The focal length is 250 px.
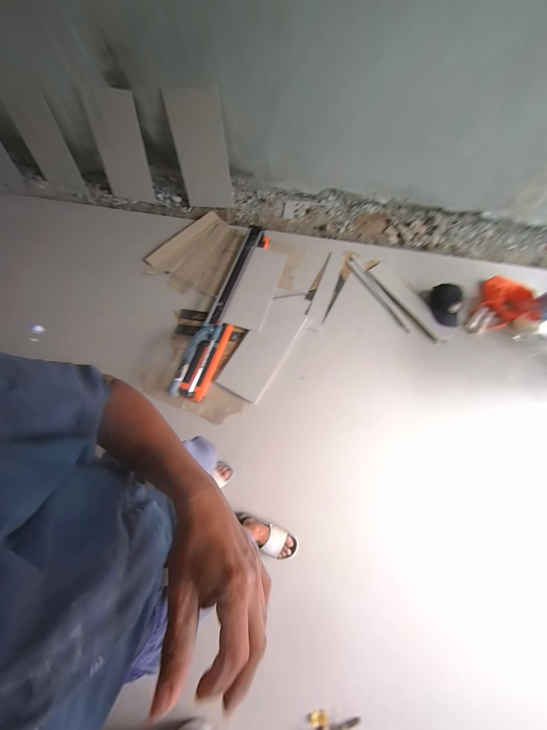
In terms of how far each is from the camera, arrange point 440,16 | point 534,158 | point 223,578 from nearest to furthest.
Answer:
point 223,578 → point 440,16 → point 534,158

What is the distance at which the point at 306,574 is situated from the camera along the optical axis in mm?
1215

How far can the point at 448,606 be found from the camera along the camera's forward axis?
3.341 feet

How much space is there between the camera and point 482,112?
1.231m

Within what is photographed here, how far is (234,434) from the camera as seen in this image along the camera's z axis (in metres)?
1.347

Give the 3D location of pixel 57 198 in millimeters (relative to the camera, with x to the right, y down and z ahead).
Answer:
(-1734, -1334, 1983)

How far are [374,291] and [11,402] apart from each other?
165.1 centimetres

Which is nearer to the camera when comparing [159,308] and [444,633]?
[444,633]

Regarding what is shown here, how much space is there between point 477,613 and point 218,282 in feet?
6.576

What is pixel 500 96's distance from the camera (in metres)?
1.161

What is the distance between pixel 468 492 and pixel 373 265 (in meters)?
1.344

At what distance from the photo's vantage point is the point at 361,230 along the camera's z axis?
1.738 m

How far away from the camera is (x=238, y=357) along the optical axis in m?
1.407

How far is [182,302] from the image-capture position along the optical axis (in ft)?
5.148

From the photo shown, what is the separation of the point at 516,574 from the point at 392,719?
71.3cm

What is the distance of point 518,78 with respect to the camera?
1097mm

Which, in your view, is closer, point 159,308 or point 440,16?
point 440,16

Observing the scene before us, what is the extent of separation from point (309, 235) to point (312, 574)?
2.009 metres

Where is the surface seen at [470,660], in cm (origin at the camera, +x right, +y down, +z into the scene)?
(73.3, 110.1, 91.9)

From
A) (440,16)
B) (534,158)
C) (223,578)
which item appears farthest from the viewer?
(534,158)

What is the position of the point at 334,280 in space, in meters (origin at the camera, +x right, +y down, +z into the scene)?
(0.380, -0.527, 1.546)

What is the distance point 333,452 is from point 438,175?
182.5 centimetres

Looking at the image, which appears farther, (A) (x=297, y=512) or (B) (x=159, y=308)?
(B) (x=159, y=308)
